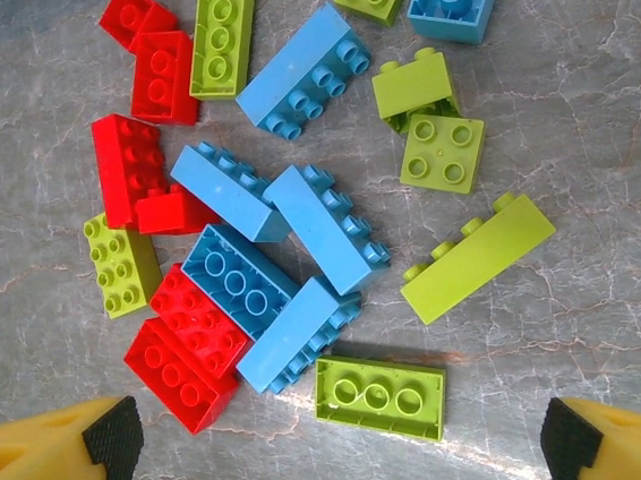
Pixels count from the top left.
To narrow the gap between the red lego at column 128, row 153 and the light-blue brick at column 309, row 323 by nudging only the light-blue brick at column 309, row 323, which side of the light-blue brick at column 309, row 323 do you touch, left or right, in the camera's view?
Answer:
right
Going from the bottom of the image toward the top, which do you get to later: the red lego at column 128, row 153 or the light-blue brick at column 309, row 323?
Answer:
the red lego
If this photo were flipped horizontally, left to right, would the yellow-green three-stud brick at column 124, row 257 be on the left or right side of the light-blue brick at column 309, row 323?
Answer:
right
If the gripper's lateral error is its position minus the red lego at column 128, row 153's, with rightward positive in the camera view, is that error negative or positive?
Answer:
positive
